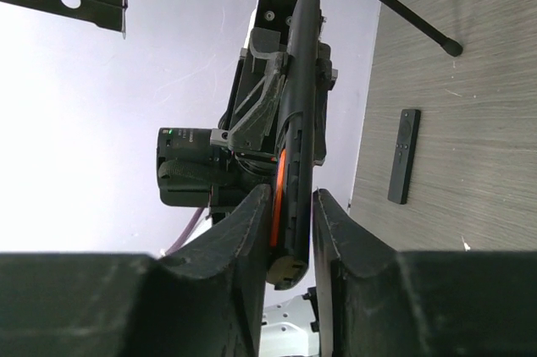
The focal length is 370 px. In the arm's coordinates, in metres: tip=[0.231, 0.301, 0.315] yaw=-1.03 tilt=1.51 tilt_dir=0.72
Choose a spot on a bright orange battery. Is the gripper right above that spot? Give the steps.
Bright orange battery: pixel (278, 192)
Spot straight below the gripper: right of the picture
Gap right in the picture ~ 0.012 m (measured parallel to the ground, though from here the point appears left of the landing spot)
Gap up in the picture ~ -0.004 m
Picture right, in the arm's axes = (cos(yaw), sin(yaw)) = (cos(-1.03), sin(-1.03)) = (0.515, -0.857)
Picture up, in the arm's axes = (-sin(yaw), cos(yaw)) = (0.857, 0.515)
Move = gap right * picture right + gap up * picture up = 0.012 * (0.515, -0.857) + (-0.004) * (0.857, 0.515) = (0.003, -0.012) m
New position = tip + move = (0.231, 0.301) + (0.003, -0.012) = (0.234, 0.289) m
Length of the move = sqrt(0.003**2 + (-0.012)**2) = 0.012 m
Lined up (within 0.02 m)? 0.012 < 0.02, so yes
